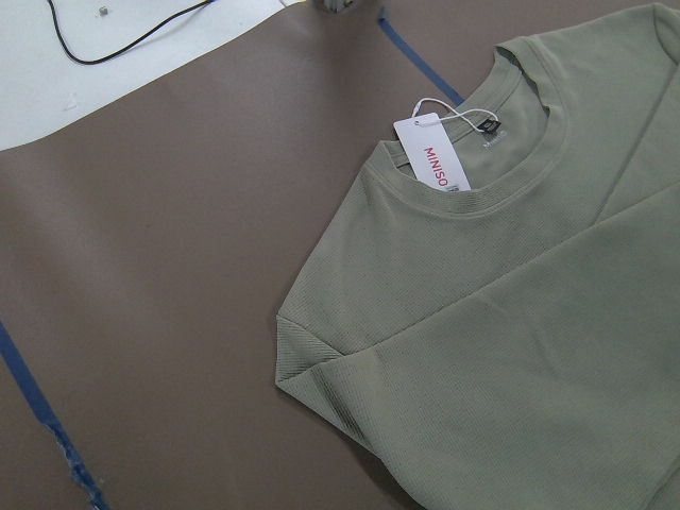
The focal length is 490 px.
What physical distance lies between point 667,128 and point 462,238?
23.0 cm

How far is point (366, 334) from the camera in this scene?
351mm

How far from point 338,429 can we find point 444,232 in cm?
16.8

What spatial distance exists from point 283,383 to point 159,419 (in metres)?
0.082

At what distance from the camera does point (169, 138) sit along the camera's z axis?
0.400 metres

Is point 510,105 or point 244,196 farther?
point 510,105

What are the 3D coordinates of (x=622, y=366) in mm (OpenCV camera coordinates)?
(202, 78, 354)

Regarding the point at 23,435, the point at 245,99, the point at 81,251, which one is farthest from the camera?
the point at 245,99

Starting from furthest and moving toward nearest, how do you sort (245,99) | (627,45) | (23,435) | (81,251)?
(627,45)
(245,99)
(81,251)
(23,435)

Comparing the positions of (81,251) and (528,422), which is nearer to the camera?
(528,422)

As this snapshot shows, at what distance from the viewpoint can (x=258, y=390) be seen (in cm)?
33.2

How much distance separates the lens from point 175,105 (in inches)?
16.24

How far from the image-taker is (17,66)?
1.786ft

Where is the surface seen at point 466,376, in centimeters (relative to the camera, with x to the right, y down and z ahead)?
(8.8, 8.3, 34.4)

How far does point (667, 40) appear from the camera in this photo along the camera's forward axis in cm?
48.1

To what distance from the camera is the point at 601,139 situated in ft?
1.416

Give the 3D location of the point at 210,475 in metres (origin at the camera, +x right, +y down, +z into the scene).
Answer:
(-0.082, 0.137, 0.311)

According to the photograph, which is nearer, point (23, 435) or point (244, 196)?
point (23, 435)

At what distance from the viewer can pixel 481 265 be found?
14.87 inches

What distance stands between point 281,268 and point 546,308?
200 mm

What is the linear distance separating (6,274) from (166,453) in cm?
17.2

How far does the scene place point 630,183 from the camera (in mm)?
415

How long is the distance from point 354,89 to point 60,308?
29.0 centimetres
